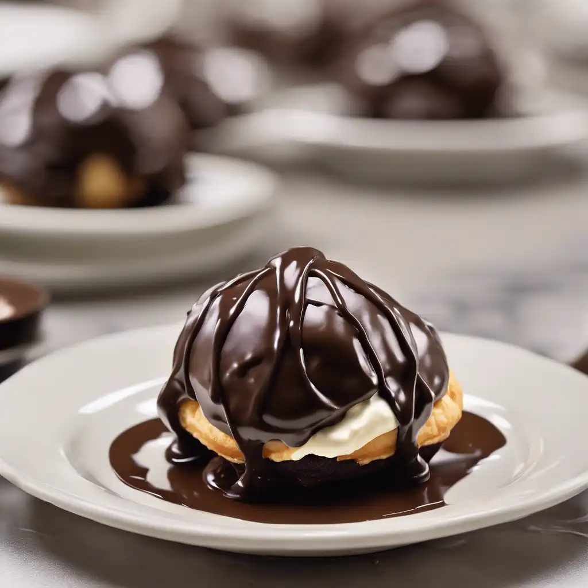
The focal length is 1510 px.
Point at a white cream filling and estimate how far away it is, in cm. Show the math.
Location: (351, 430)
Edges: (293, 459), (390, 410)
Size in pixels = √((390 - 293)² + (459 - 410)²) = 109 px
True size ≈ 2.9 cm
Distance = focal length · true size / size in pixels = 1510 · 2.9 / 109 = 40.2 cm
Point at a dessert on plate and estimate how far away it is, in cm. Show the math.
Location: (306, 382)
Edges: (170, 376), (459, 386)
Size in pixels = √((459 - 170)² + (386 - 376)²) = 289 px
True size ≈ 7.7 cm
Distance = focal length · true size / size in pixels = 1510 · 7.7 / 289 = 40.2 cm
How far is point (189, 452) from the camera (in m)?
0.423
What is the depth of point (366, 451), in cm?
39.9
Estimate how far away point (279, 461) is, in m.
0.396
